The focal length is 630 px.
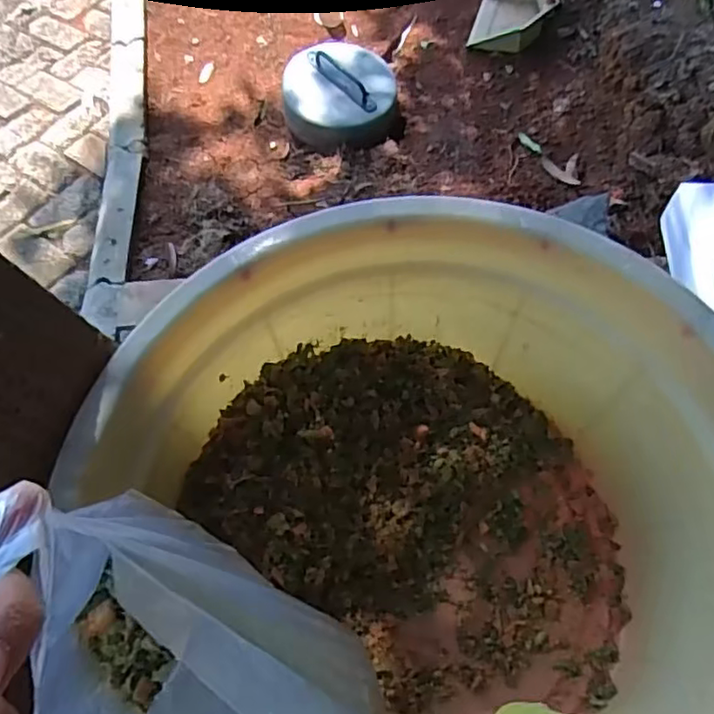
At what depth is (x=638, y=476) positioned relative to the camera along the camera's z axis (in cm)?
60.9

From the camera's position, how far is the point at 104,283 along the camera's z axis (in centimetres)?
146.5

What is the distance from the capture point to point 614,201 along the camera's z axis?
5.093ft

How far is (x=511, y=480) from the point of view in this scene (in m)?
0.659

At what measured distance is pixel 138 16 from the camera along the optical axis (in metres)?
1.840

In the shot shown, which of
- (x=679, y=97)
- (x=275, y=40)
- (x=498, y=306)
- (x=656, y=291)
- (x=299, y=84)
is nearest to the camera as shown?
(x=656, y=291)

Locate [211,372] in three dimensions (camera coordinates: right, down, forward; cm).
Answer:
(-13.2, 1.4, 57.4)

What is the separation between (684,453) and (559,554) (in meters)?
0.170

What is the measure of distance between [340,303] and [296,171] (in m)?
1.207

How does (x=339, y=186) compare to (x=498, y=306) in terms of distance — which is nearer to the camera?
(x=498, y=306)

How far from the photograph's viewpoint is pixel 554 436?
683mm

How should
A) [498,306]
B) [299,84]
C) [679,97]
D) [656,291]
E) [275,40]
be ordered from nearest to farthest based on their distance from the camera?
[656,291]
[498,306]
[679,97]
[299,84]
[275,40]

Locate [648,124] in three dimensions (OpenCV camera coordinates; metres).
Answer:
(0.701, -0.559, 1.523)

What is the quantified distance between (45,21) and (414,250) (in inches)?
79.14

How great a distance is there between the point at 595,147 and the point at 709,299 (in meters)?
1.237

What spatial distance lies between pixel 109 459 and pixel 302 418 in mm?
192

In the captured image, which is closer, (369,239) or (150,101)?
(369,239)

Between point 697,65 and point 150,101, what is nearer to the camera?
point 697,65

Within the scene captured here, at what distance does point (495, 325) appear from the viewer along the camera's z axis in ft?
2.082

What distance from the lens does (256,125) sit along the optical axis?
1.783m

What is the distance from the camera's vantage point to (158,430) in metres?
0.532

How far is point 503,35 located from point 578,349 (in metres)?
1.555

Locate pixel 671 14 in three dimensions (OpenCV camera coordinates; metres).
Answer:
(0.849, -0.924, 1.706)
